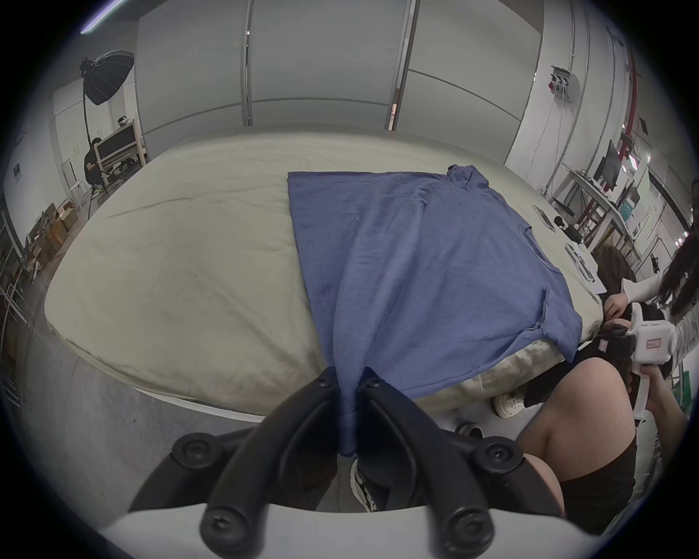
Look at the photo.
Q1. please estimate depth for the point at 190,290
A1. around 21.8 cm

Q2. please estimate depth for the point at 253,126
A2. around 74.1 cm

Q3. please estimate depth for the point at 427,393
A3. around 17.9 cm

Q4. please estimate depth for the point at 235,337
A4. around 19.6 cm

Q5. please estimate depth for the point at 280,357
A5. around 19.3 cm

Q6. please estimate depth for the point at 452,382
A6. around 18.4 cm

